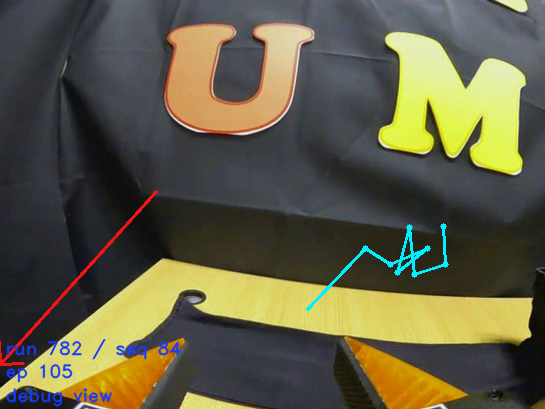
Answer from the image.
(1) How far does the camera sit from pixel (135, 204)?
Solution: The depth is 64.3 cm.
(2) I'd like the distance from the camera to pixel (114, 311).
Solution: Around 43.2 cm.
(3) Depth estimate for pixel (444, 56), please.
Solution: Estimated at 47.4 cm.
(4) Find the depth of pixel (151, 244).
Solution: I'd say 69.7 cm.
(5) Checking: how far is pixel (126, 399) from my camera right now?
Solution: 7.4 cm, roughly.
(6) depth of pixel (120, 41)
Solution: Depth: 53.9 cm.
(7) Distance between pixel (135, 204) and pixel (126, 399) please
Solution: roughly 63.6 cm
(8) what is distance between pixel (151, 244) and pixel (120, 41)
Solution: They're about 59.1 cm apart.
